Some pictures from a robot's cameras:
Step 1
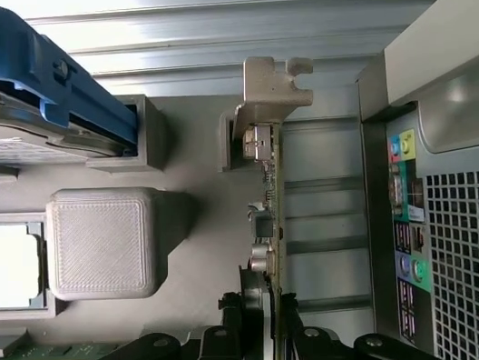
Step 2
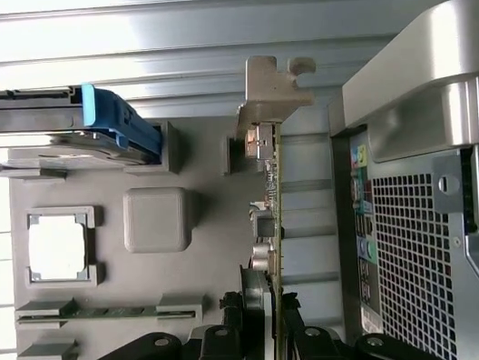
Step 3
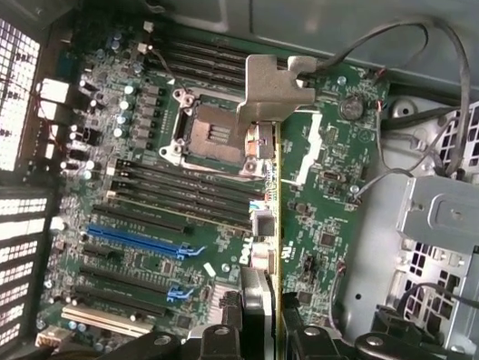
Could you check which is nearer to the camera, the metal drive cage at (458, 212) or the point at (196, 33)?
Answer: Between the metal drive cage at (458, 212) and the point at (196, 33), the one more in the foreground is the metal drive cage at (458, 212).
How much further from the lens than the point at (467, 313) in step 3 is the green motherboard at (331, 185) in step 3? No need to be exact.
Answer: The camera's distance to the green motherboard at (331, 185) in step 3 is greater than its distance to the point at (467, 313) in step 3 by 84 mm.
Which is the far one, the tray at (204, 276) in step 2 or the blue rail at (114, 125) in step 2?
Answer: Between the tray at (204, 276) in step 2 and the blue rail at (114, 125) in step 2, the more distant from the lens is the tray.
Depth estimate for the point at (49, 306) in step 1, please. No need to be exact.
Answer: As far as I can tell, the point at (49, 306) in step 1 is 214 mm from the camera.
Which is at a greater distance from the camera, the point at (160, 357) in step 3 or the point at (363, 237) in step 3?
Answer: Between the point at (160, 357) in step 3 and the point at (363, 237) in step 3, the one lying at greater depth is the point at (363, 237) in step 3.
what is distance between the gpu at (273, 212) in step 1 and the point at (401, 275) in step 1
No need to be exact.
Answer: The distance of the gpu at (273, 212) in step 1 from the point at (401, 275) in step 1 is about 108 mm.
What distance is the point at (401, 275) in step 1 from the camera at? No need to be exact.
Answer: Along the camera's viewing axis, the point at (401, 275) in step 1 is 210 mm out.
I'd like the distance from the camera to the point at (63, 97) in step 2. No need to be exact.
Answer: The point at (63, 97) in step 2 is at a depth of 149 mm.
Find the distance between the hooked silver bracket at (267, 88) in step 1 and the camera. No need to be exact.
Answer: The hooked silver bracket at (267, 88) in step 1 has a depth from the camera of 129 mm.
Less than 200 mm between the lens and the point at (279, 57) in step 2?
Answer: No.
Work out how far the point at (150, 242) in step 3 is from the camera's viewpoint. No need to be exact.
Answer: Looking through the camera, the point at (150, 242) in step 3 is about 336 mm away.
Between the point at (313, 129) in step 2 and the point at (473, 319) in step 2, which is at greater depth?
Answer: Ranking the point at (313, 129) in step 2 and the point at (473, 319) in step 2 by depth, the farther comes out as the point at (313, 129) in step 2.
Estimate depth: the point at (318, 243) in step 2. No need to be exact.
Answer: The point at (318, 243) in step 2 appears at a camera distance of 302 mm.
